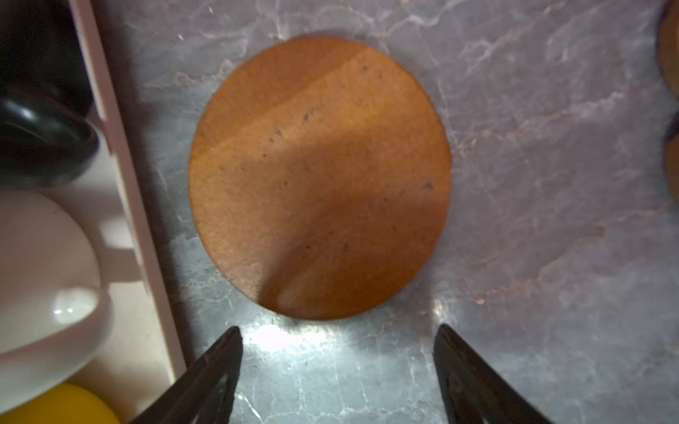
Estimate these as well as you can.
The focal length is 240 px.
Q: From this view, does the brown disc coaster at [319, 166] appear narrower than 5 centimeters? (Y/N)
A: N
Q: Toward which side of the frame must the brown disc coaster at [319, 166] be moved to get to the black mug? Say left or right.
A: left
